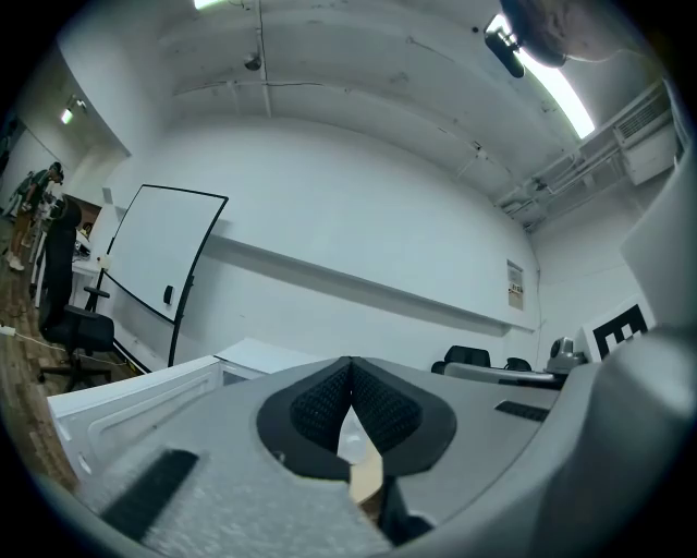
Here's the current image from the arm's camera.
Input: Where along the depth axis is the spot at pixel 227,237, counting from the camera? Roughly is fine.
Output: Roughly 39 in
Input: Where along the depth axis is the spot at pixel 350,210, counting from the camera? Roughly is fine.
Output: Roughly 48 in
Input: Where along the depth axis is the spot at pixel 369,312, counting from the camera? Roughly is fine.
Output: Roughly 47 in
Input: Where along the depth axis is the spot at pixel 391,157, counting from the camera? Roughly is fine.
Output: Roughly 57 in
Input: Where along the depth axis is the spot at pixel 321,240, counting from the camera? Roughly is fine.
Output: Roughly 44 in
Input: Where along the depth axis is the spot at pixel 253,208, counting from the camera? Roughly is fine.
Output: Roughly 42 in
